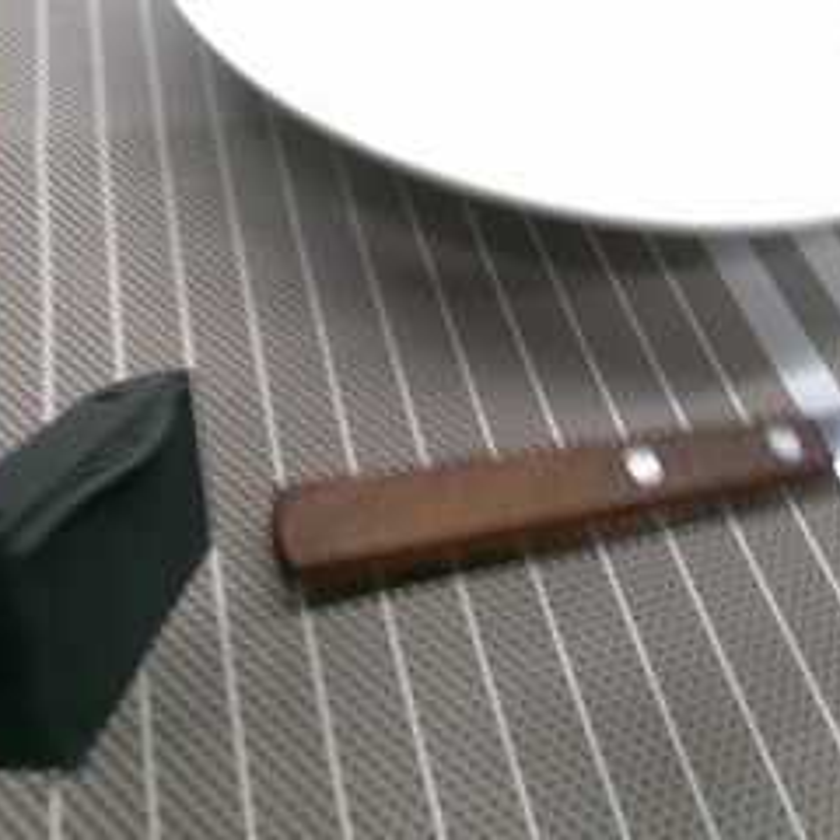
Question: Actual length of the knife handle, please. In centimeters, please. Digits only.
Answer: 10

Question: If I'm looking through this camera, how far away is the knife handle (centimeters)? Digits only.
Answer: 12

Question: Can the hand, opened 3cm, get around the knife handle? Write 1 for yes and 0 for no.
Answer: 1

